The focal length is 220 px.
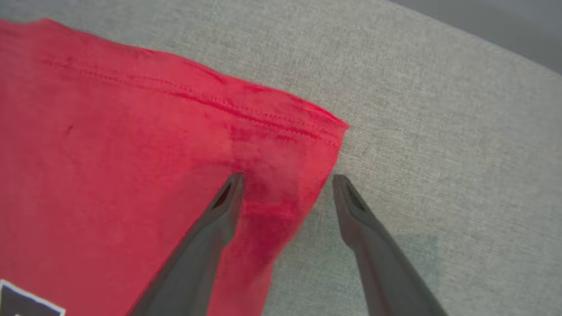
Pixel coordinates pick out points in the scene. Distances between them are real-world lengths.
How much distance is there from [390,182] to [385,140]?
22mm

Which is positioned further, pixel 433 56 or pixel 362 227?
pixel 433 56

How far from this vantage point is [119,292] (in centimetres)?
10.8

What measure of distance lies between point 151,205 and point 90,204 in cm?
3.1

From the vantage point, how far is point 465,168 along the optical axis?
0.12 meters

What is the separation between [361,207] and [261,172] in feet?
0.16

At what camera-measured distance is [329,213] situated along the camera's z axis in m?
0.11

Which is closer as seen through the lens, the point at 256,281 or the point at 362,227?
the point at 362,227

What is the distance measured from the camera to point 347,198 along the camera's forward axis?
8.9 cm

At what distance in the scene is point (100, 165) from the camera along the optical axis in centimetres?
10.9

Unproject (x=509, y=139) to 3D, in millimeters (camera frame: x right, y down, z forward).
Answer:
(127, -10, 120)

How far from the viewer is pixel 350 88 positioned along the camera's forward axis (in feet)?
0.38

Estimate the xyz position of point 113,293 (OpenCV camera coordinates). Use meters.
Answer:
(-0.084, 0.068, 0.107)

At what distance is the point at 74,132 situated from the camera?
0.11 m

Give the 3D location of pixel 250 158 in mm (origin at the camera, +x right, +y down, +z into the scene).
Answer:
(-15, 0, 113)

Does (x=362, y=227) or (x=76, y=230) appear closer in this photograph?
(x=362, y=227)

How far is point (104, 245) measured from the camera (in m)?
0.11

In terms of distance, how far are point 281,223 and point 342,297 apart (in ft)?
0.16

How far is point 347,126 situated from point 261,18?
7.3 cm

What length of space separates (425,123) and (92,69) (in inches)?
6.87

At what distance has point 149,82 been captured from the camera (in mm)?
111
